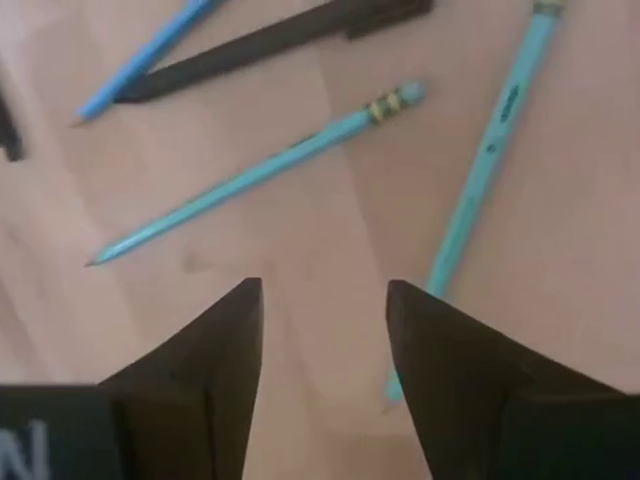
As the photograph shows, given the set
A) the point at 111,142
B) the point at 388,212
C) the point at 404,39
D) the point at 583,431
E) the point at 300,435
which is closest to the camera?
the point at 583,431

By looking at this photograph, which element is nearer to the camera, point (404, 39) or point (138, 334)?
point (404, 39)

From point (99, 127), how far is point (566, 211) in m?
0.20

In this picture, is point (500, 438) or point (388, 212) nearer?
point (500, 438)

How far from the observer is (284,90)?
16.8 cm

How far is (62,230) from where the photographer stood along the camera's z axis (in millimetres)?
226

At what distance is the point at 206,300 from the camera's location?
214 millimetres

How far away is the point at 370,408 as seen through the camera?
0.21 m

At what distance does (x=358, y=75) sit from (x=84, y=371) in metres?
0.24

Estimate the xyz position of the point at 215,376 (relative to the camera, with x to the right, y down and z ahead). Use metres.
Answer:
(-0.016, 0.021, 0.064)

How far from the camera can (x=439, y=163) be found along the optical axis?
0.16 metres

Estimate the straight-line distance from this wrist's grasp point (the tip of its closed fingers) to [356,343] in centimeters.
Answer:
9.4

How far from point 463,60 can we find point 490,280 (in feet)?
0.27

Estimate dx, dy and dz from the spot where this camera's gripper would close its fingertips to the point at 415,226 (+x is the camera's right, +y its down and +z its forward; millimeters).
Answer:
(36, -23, 63)

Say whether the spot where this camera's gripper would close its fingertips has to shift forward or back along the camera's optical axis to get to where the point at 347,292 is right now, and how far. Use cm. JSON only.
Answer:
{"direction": "forward", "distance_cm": 8.0}

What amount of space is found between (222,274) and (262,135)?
0.07 m

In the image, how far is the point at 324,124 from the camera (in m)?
0.17

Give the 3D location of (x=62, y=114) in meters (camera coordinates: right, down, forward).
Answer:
(-0.127, -0.062, 0.200)

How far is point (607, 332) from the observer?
167mm

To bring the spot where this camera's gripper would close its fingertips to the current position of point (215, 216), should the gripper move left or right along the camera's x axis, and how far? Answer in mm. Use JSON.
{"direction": "left", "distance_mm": 49}

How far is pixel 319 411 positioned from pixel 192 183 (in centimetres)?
12.8

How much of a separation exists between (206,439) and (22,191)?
22.8 cm

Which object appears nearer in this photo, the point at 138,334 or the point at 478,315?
the point at 478,315

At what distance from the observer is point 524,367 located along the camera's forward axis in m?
0.07

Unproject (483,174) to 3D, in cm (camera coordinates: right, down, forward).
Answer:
(5.8, -2.4, 15.8)

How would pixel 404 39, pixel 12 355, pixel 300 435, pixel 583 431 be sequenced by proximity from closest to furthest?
pixel 583 431 < pixel 404 39 < pixel 300 435 < pixel 12 355

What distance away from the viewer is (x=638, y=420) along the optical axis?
4.4 cm
